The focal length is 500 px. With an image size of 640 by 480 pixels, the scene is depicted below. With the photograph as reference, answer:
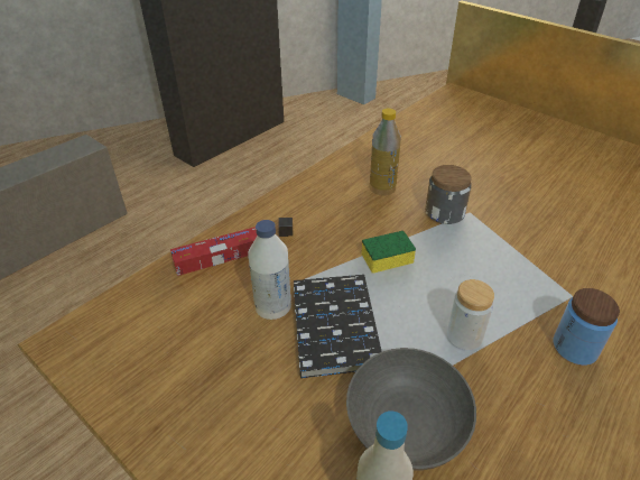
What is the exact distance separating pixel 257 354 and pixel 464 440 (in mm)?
344

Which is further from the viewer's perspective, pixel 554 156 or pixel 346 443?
pixel 554 156

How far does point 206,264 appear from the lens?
98.0 cm

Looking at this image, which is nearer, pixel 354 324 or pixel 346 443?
pixel 346 443

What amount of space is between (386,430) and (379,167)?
709mm

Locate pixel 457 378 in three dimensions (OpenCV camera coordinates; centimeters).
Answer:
(20.4, 20.3, 73.9)

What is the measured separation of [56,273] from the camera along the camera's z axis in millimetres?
2105

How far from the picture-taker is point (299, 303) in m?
0.89

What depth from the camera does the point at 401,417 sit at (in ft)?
1.64

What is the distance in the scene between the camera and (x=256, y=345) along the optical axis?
850 millimetres

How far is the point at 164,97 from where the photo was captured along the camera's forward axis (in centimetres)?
249.5

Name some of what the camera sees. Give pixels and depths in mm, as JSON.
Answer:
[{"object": "bowl", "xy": [419, 399], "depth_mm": 762}, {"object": "bottle", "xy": [269, 273], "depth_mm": 815}]

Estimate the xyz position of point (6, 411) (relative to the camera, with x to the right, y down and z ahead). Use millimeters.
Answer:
(-956, 519, 1665)

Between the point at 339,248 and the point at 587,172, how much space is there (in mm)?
701

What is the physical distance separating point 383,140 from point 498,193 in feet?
1.04

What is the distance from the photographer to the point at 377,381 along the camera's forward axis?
0.77 meters

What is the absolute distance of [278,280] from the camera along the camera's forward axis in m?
0.83
